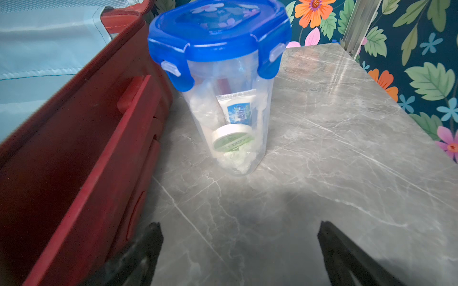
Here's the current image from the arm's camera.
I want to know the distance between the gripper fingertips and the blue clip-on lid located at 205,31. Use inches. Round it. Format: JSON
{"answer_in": 4}
